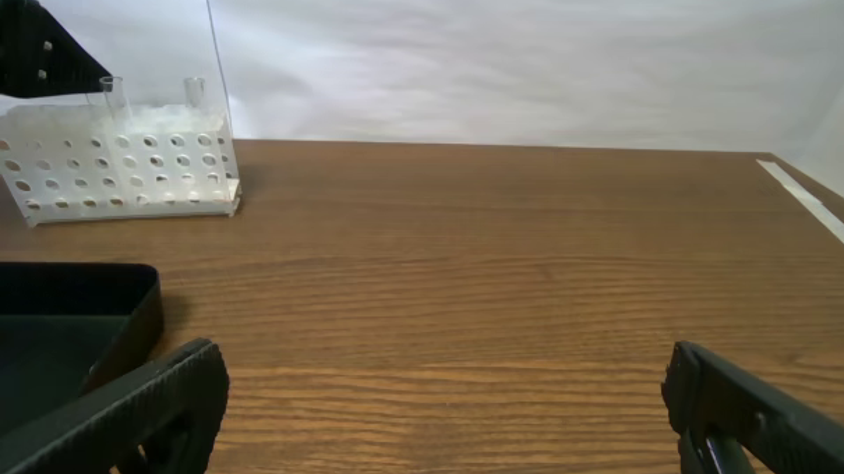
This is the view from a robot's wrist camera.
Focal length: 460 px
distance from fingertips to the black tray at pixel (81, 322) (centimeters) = 34.2
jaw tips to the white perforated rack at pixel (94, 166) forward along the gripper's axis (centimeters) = 27.6
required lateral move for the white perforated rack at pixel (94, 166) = left
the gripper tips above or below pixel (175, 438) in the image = above
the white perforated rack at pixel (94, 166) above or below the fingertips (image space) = above
